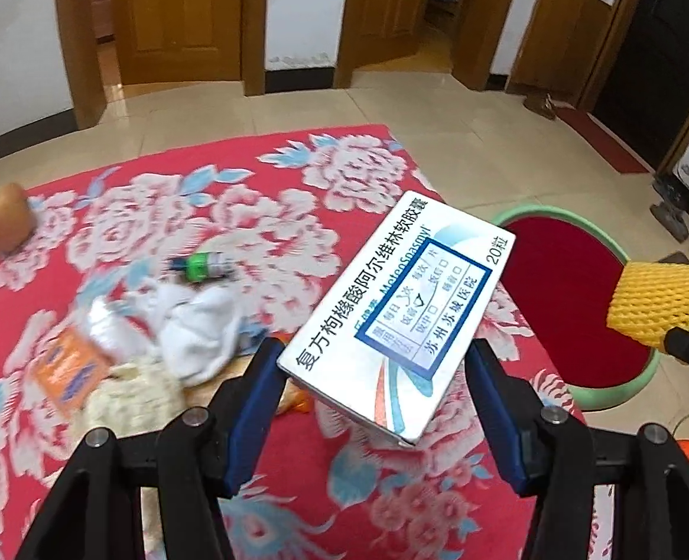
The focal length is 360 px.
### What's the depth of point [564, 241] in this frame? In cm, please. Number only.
39.6

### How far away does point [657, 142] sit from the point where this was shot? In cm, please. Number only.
161.3

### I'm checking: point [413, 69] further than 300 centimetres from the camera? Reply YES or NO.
NO

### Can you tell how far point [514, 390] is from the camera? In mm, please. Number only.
86

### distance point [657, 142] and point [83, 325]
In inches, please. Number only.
111.3

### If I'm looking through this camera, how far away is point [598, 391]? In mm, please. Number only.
243

